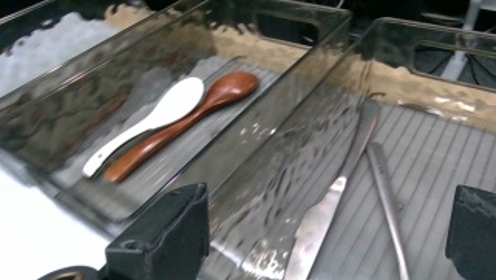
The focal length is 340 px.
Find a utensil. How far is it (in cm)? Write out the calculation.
Pixel: (237, 84)
Edges: (105, 173), (252, 74)
Span in the image = √((252 − 105)² + (173 − 74)²) = 177 px
Actual span ≈ 17.1 cm
Depth = focal length × actual span ÷ span in the image = 340 × 17.1 ÷ 177 = 32.8 cm
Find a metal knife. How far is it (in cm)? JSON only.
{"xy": [319, 215], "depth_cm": 24.3}
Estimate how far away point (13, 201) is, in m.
0.286
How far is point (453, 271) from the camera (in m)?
0.212
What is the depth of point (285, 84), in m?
0.243
